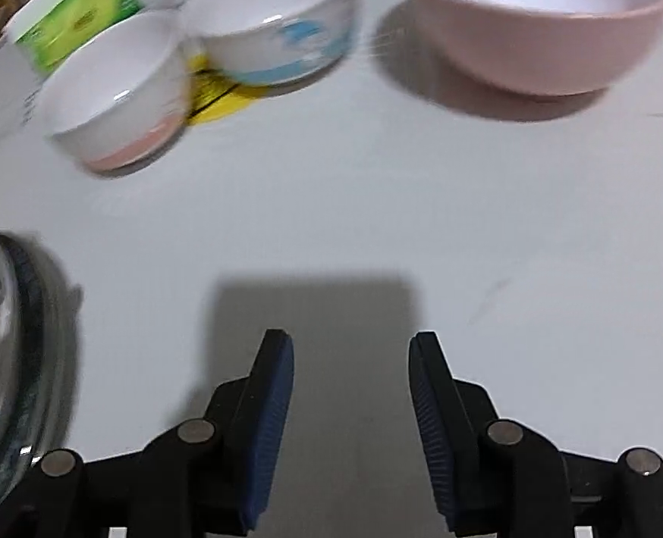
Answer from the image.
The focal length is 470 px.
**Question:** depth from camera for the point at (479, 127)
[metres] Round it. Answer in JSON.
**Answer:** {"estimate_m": 0.23}

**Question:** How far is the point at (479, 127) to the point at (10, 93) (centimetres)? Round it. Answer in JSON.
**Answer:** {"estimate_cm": 52}

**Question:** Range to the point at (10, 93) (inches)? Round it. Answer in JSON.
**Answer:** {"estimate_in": 17}

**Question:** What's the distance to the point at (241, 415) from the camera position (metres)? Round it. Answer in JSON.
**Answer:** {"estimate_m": 0.09}

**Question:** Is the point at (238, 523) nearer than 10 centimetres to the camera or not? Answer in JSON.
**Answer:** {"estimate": true}

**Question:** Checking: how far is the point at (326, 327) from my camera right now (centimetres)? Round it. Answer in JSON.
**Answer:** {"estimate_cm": 20}

